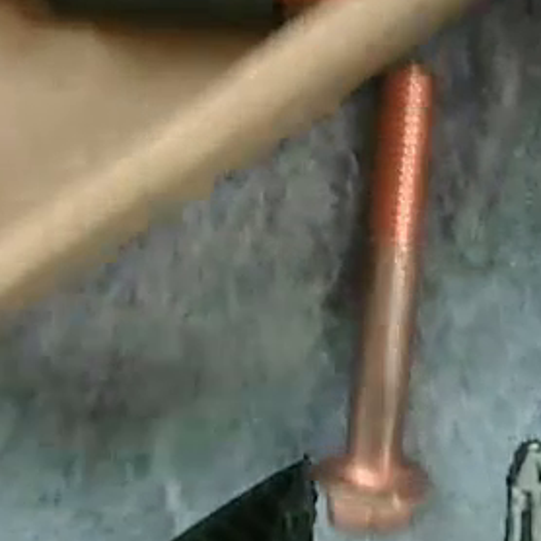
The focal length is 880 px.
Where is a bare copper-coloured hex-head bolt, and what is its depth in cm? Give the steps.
Position in the image: (376, 487)
Endpoints: (370, 530), (376, 158)
Size in pixels = sqrt((376 - 370)**2 + (530 - 158)**2) = 372 px
Actual size ~ 6.2 cm
Depth = focal length * actual size / size in pixels = 880 * 6.2 / 372 = 14.7 cm
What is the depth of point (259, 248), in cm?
14.9
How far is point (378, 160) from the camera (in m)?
0.14
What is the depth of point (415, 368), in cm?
15.1
